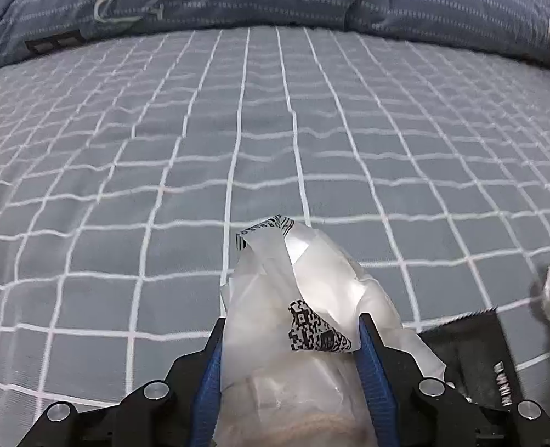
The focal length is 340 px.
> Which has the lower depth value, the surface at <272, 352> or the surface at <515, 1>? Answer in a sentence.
The nearer to the camera, of the surface at <272, 352> and the surface at <515, 1>, is the surface at <272, 352>.
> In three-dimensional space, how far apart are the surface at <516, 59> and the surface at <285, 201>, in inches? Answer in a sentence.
In the real scene, the surface at <516, 59> and the surface at <285, 201> are separated by 31.9 inches, point to point.
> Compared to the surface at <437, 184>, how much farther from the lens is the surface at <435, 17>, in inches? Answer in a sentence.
The range offset of the surface at <435, 17> beyond the surface at <437, 184> is 10.7 inches.
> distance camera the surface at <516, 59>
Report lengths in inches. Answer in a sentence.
From the lens, the surface at <516, 59> is about 23.9 inches away.
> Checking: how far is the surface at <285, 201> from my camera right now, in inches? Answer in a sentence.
The estimated depth of the surface at <285, 201> from the camera is 8.7 inches.
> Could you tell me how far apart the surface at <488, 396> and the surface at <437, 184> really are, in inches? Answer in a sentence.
The vector from the surface at <488, 396> to the surface at <437, 184> has a length of 6.4 inches.
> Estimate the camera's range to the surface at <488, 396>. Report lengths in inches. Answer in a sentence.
From the lens, the surface at <488, 396> is about 4.9 inches away.
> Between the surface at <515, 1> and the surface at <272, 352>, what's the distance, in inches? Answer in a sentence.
The surface at <515, 1> and the surface at <272, 352> sit about 33.2 inches from each other.
